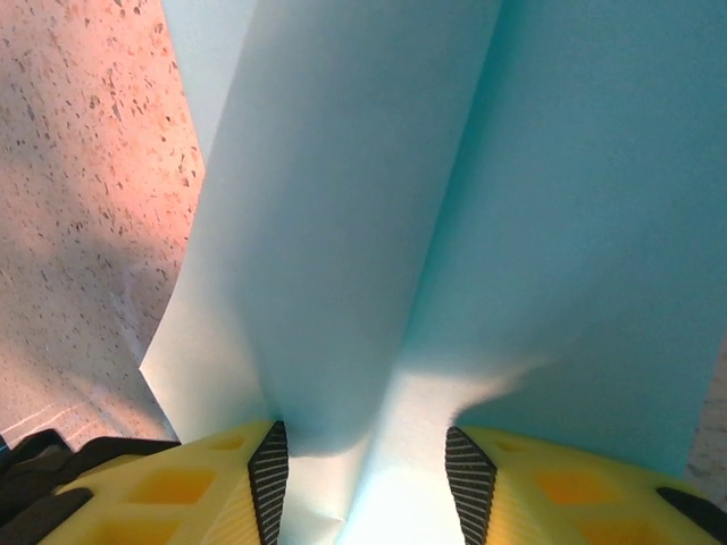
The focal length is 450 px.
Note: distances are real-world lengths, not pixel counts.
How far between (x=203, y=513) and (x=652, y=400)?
0.065 m

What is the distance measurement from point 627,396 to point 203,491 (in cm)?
6.4

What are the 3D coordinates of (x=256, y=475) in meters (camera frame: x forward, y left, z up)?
(0.074, 0.018, -0.033)

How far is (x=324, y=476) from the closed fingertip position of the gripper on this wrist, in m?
0.029

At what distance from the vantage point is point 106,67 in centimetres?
11.1

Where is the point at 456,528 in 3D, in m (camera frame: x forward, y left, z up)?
(0.100, -0.021, -0.057)

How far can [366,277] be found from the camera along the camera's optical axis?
0.084 metres

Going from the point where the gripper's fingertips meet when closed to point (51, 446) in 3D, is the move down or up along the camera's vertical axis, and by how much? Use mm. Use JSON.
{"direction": "down", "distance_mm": 25}

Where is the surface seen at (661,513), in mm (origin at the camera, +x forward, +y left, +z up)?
(56, -38, -30)

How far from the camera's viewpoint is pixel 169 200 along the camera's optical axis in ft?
0.388

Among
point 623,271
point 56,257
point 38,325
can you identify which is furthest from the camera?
point 38,325

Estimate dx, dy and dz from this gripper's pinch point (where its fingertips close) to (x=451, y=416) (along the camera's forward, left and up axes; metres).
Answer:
(-0.007, -0.015, 0.008)

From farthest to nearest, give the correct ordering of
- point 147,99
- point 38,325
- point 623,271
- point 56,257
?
point 38,325 > point 56,257 > point 147,99 > point 623,271

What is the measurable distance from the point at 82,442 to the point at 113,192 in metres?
0.231

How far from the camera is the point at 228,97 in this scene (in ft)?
0.284

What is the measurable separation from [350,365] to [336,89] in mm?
54

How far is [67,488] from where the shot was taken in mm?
64

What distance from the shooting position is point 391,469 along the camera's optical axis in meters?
0.104

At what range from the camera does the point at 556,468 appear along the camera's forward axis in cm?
6.8

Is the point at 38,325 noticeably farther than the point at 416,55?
Yes

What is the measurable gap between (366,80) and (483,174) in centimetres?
2.4

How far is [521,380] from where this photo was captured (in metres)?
0.074

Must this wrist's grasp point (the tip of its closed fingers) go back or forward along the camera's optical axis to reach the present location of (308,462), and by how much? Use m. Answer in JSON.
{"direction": "forward", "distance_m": 0.020}

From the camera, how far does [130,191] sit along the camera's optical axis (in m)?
0.128

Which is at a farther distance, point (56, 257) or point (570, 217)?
point (56, 257)

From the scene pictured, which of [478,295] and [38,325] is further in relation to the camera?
[38,325]
